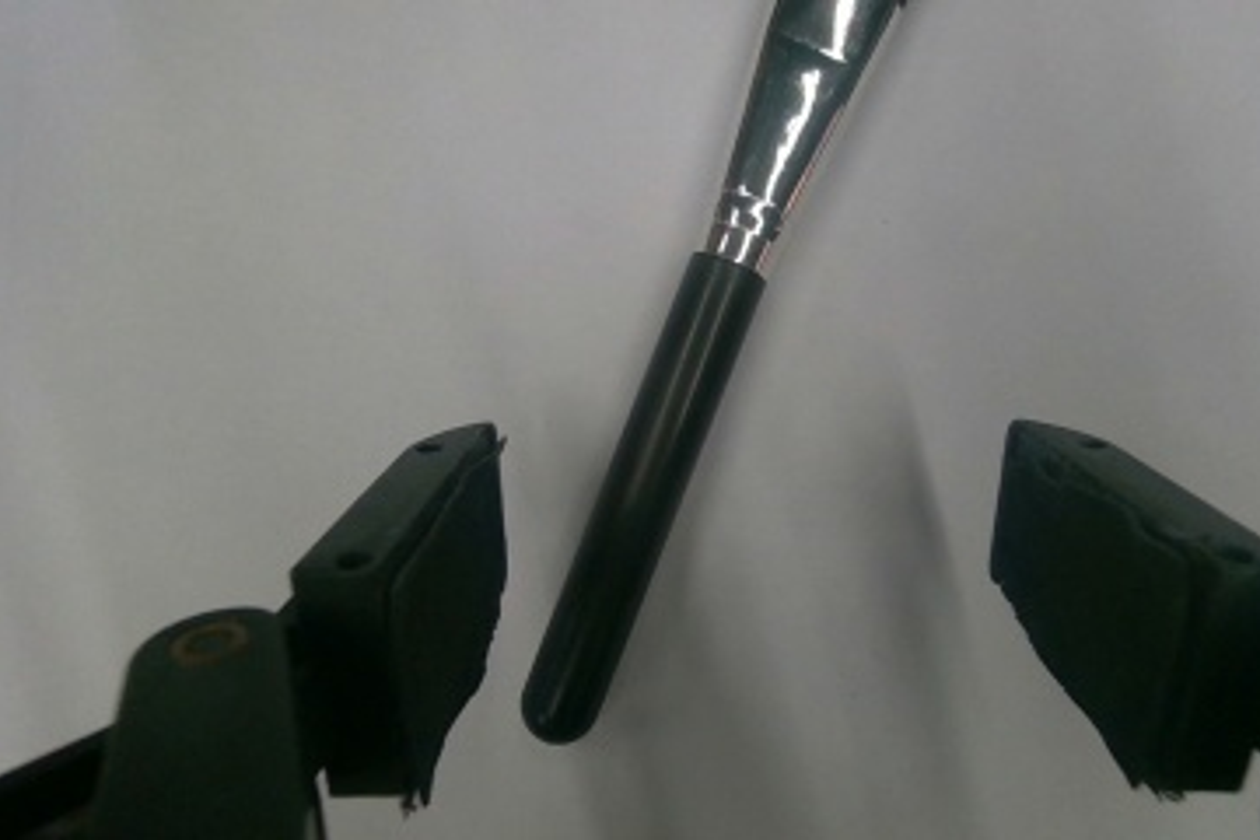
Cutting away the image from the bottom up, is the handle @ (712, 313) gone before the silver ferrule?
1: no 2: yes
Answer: 2: yes
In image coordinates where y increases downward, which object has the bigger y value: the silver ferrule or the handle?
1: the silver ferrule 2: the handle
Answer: 2: the handle
